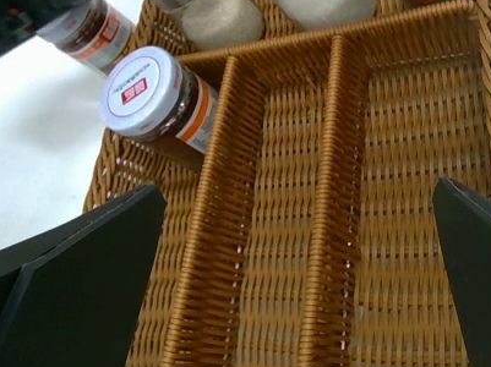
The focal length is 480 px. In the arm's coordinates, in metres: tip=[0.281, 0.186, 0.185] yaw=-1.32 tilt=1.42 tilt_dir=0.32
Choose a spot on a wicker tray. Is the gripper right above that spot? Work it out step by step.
Wicker tray: at (355, 327)
Going straight down, the gripper lands at: (429, 288)
Offset right in the image ≈ -0.046 m
Offset up in the image ≈ -0.017 m
Image right, in the arm's axes = (cos(yaw), sin(yaw)) = (cos(-1.32), sin(-1.32)) = (0.248, -0.969)
Image up, in the arm's axes = (-sin(yaw), cos(yaw)) = (0.969, 0.248)
Move = offset right * image right + offset up * image up = -0.046 * (0.248, -0.969) + (-0.017) * (0.969, 0.248) = (-0.028, 0.040) m
Target = tip + move = (0.281, 0.186) + (-0.028, 0.040) = (0.253, 0.226) m
Length of the move = sqrt((-0.028)^2 + 0.040^2) = 0.049 m
Lined up (within 0.02 m)? 0.049 >= 0.02, so no
